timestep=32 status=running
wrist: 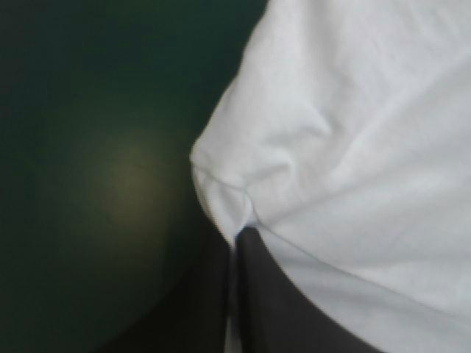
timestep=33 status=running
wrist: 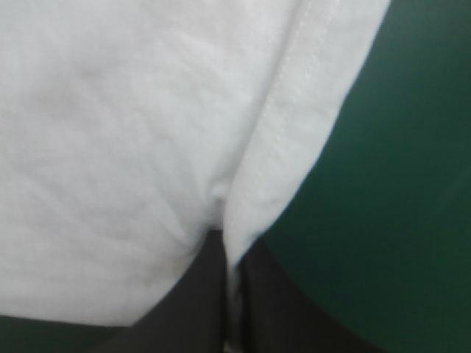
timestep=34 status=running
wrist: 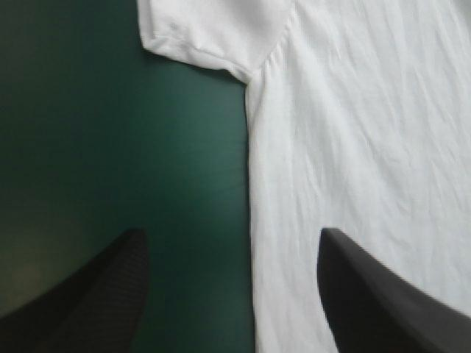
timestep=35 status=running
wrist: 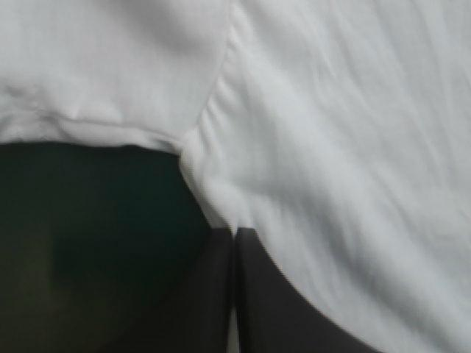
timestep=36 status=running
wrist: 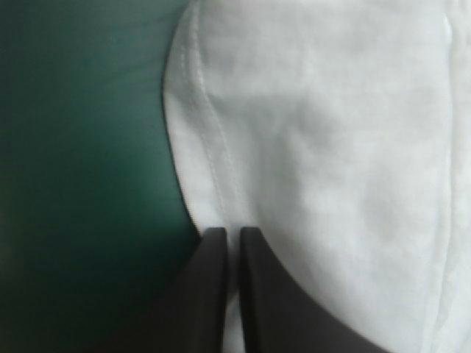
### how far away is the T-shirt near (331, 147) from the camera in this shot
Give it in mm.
Close to 113 millimetres.

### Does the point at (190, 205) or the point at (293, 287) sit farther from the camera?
I think the point at (190, 205).

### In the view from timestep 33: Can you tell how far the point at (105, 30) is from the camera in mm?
Its depth is about 94 millimetres.

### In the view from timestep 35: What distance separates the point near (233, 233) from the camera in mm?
Looks like 112 millimetres.

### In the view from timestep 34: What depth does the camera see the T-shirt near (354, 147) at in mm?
I'd estimate 197 millimetres.

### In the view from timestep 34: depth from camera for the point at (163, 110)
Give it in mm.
Around 197 millimetres.

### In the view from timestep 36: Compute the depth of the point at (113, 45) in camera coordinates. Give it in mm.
About 103 millimetres from the camera.

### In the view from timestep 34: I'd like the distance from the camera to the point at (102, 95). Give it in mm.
Looks like 195 millimetres.

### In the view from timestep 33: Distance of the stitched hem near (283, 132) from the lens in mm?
Maybe 102 millimetres.

